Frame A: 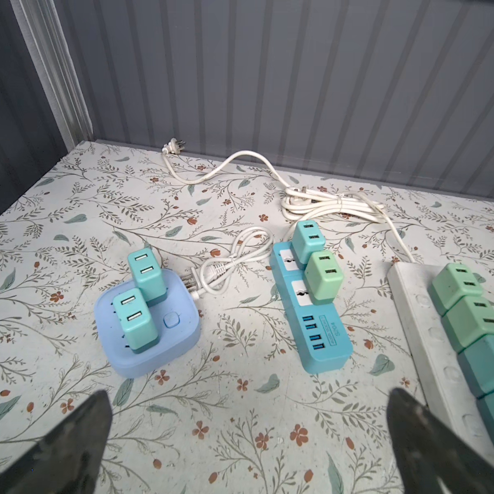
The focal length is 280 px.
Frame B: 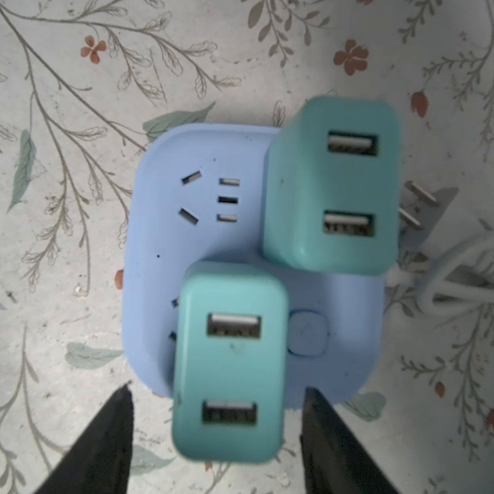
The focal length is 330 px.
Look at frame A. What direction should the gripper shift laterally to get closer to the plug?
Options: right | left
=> left
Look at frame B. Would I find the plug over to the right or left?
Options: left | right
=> right
